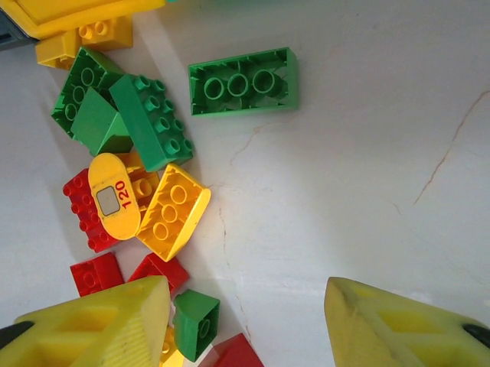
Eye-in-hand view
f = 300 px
(1) If I stand where the camera is, which way do I move my hand to go from the yellow lego seen at (x=179, y=202) to the larger red lego seen at (x=77, y=187), left or right?
Solution: Left.
(2) If y coordinates were measured upward from the bottom edge of the photo, which of the green brick seen at (x=196, y=309) or the yellow lego seen at (x=179, y=202) would have the smaller y?
Solution: The green brick.
(3) If this photo were printed on thin paper and viewed through the back against a light, would the larger red lego seen at (x=77, y=187) appear to the right or left of the green brick seen at (x=196, y=309)?
Solution: Right.
(4) Which way would a fan aimed from the yellow lego seen at (x=179, y=202) at the green lego seen at (x=257, y=82) push the air, left or right as seen by the camera?
Solution: Right.
